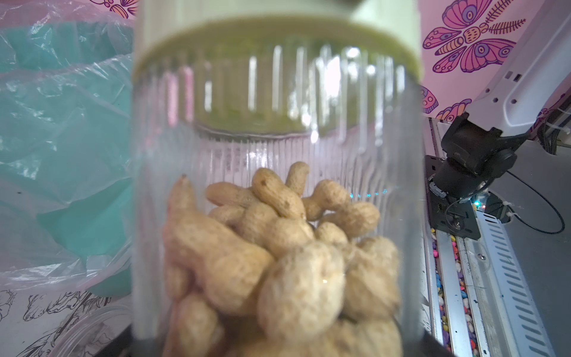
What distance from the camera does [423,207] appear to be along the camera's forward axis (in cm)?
38.6

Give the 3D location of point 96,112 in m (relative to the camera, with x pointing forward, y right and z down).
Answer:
(0.137, -0.123, -0.040)

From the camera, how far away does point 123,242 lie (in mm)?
208

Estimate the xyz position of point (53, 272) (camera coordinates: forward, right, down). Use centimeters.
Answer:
(17.6, -19.6, 8.1)

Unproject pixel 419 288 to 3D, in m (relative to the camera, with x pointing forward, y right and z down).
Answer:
(0.289, 0.207, 0.154)

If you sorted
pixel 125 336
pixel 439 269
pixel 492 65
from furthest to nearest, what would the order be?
pixel 492 65, pixel 439 269, pixel 125 336

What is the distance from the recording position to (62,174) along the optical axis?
0.389 ft

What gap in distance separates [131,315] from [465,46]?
86.4 cm

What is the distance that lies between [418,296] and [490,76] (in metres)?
0.600

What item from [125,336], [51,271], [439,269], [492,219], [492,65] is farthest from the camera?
[492,65]

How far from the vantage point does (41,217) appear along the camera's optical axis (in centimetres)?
14.2

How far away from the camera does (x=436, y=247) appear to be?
33.9 centimetres

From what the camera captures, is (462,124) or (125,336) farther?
(462,124)

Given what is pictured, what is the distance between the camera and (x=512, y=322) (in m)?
0.266

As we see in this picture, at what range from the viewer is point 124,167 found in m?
0.159

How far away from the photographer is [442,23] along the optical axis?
50.0cm

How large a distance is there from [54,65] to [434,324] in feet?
1.903

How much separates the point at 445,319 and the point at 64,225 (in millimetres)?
436

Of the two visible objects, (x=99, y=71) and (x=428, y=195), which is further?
(x=428, y=195)

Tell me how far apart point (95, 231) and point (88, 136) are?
0.098m

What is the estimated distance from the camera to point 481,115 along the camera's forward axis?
0.975 ft

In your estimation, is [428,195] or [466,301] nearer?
[466,301]

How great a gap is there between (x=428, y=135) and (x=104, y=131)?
0.683 metres
